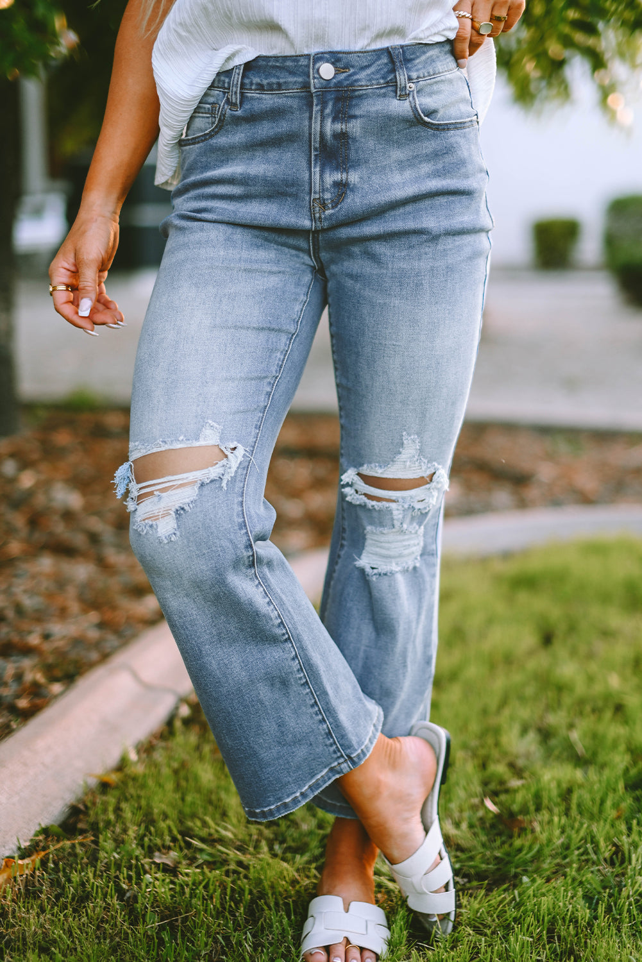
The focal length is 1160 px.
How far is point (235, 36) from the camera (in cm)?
130.8
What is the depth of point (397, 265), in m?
1.317
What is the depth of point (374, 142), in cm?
129.1
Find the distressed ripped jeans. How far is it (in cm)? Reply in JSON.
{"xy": [238, 372], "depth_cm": 129.5}
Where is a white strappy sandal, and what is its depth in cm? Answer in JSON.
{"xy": [430, 848], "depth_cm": 138.7}
